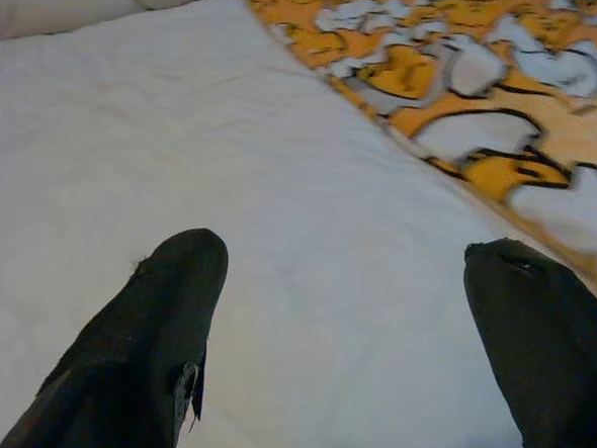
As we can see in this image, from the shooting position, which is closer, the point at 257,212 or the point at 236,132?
the point at 257,212

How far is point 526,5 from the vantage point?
612 mm

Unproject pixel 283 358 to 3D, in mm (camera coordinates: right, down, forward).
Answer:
(-11, 104, 317)

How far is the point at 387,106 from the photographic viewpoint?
1.570ft

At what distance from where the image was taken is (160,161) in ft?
1.71

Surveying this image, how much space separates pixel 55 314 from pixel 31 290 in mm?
45

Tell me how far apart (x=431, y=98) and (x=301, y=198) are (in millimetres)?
185

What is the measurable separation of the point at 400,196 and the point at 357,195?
4.3cm

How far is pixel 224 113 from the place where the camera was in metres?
0.56

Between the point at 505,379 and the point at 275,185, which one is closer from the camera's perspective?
the point at 505,379

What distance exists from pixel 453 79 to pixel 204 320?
444mm

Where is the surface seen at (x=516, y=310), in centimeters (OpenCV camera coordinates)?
(4.2, 1.7, 7.8)

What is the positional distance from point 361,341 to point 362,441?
7.2 centimetres

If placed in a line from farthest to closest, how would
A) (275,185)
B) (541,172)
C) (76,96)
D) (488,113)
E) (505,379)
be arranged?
(76,96)
(275,185)
(488,113)
(541,172)
(505,379)

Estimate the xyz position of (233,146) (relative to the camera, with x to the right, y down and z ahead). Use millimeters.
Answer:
(-81, -97, 510)

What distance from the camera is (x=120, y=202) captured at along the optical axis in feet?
1.60

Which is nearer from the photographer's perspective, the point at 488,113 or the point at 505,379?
the point at 505,379

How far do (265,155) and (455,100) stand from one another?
22.1 cm

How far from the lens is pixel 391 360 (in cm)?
31.3

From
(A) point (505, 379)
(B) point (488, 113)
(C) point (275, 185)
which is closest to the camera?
(A) point (505, 379)

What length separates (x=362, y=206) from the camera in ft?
1.36

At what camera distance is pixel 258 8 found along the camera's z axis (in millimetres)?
792

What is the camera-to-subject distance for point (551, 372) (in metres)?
0.07
